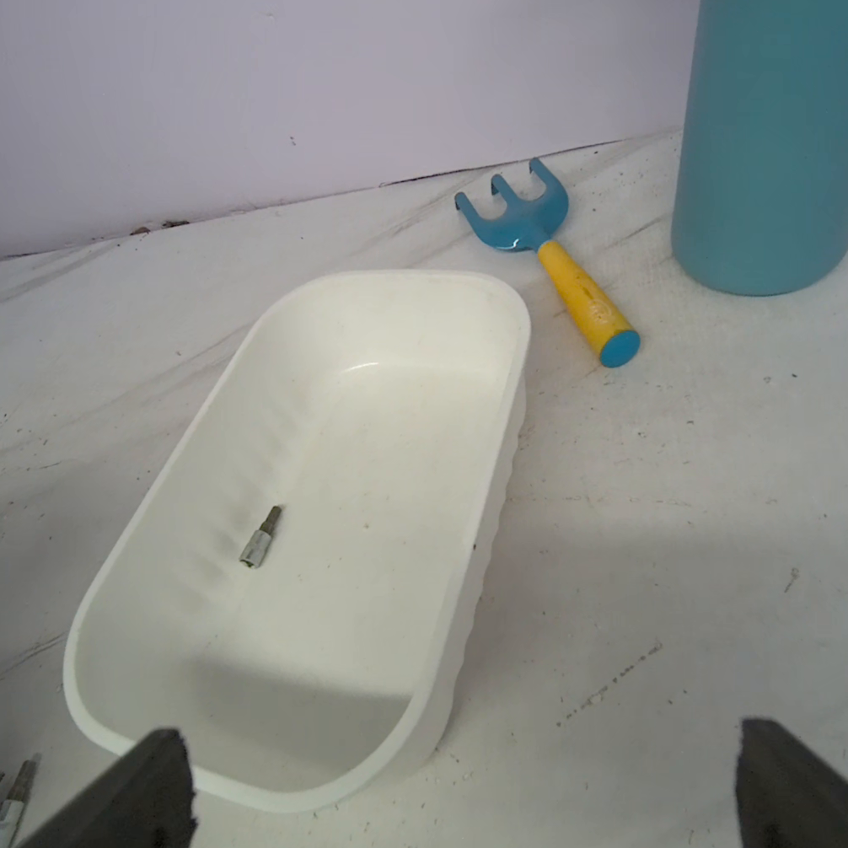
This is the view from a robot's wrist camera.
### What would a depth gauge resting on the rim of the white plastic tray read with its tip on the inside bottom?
approx. 63 mm

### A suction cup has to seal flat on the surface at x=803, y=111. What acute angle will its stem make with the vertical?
approx. 88 deg

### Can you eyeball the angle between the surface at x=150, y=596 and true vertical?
approx. 3 deg

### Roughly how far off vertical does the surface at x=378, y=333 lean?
approx. 11 deg

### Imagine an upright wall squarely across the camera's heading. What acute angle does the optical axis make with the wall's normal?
approx. 48 deg

